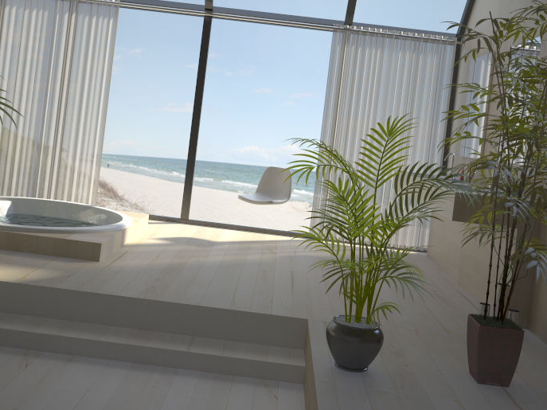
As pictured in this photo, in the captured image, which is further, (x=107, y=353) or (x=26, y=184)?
(x=26, y=184)

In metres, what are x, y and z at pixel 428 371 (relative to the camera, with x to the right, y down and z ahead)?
(0.71, 0.76, 3.36)

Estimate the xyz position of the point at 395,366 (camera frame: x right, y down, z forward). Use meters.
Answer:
(0.56, 0.74, 3.36)

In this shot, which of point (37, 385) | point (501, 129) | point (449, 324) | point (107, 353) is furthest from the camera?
point (449, 324)

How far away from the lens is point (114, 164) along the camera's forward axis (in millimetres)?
16646

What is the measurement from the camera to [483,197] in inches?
126

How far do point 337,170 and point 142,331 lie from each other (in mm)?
3279

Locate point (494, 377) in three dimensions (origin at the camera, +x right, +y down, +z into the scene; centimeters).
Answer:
(98, 76, 326)

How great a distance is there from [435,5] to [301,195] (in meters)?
5.53

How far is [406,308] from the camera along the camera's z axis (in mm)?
4547

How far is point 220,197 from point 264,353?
44.2 ft

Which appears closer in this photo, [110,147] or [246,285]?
[246,285]

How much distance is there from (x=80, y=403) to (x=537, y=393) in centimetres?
201

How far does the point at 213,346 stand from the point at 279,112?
1352 centimetres

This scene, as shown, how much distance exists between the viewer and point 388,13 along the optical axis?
16521mm

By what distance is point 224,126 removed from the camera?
56.0 feet

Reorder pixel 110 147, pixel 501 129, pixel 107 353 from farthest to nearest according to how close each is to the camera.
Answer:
pixel 110 147 > pixel 107 353 > pixel 501 129

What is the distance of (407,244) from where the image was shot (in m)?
6.89

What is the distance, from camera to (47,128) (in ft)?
22.4

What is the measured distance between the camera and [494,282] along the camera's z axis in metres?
4.67

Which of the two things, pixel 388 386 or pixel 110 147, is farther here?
pixel 110 147

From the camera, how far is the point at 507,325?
3.26 m

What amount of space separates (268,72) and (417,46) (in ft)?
34.5
